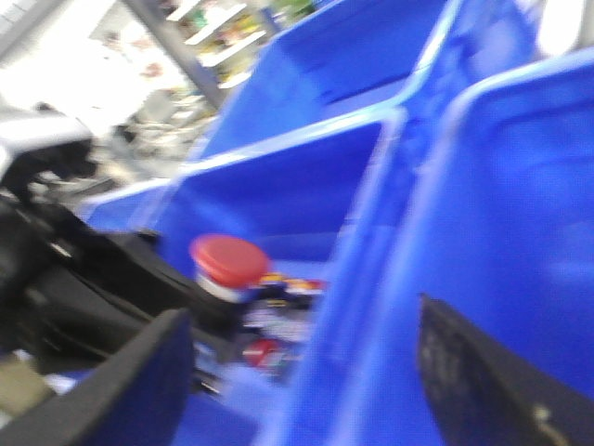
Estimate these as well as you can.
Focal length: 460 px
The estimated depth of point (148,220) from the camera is 622 millimeters.
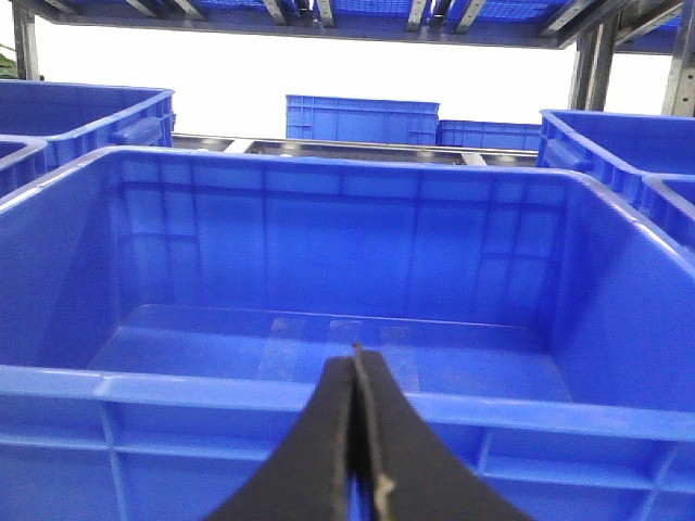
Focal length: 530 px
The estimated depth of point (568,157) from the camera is 625 millimeters.
